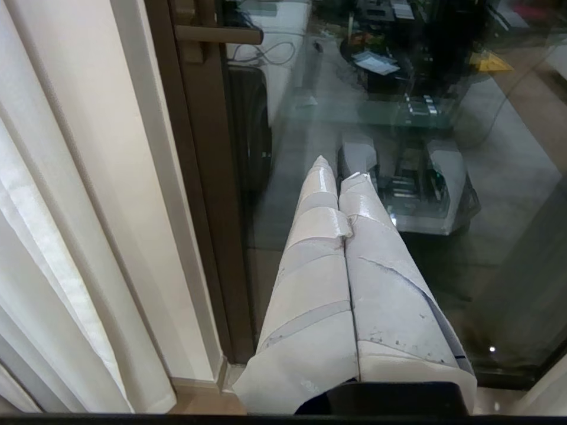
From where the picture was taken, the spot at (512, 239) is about 72 cm away.
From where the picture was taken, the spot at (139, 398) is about 81 cm away.
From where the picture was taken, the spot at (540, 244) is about 72 cm away.
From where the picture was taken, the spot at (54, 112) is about 47 cm away.
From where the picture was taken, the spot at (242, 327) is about 100 cm away.
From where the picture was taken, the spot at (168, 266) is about 68 cm away.
